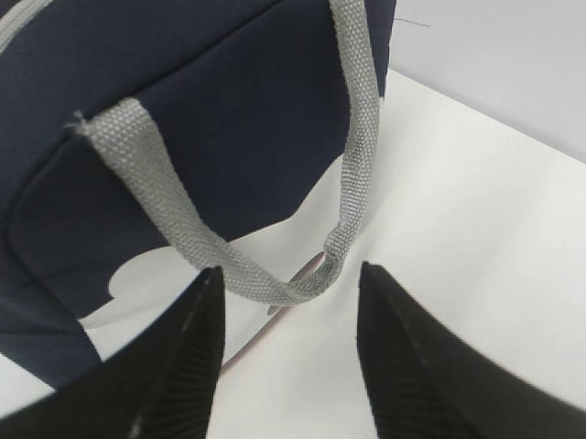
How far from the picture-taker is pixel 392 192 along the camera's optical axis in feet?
1.211

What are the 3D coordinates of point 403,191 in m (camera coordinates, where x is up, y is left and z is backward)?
(0.009, -0.089, -0.369)

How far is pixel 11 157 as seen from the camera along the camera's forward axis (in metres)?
0.105

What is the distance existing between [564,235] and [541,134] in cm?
10.7

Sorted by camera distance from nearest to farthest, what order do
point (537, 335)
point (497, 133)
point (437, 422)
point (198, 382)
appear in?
point (437, 422) < point (198, 382) < point (537, 335) < point (497, 133)

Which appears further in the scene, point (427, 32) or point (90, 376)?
point (427, 32)

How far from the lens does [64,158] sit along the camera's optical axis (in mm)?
107

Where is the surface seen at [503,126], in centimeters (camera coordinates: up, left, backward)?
(7.0, -19.0, -41.3)

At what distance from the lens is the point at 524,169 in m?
0.385

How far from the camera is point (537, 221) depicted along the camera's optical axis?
0.356m

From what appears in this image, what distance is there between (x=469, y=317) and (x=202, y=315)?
0.263 meters

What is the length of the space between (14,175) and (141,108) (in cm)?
3.3

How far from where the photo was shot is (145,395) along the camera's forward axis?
6.6cm

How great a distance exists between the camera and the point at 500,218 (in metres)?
0.357

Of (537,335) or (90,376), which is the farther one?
(537,335)

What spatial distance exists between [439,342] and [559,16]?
0.354 metres

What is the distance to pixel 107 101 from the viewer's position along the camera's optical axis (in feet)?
0.356

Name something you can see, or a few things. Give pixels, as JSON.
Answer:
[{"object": "handle", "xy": [276, 279]}]
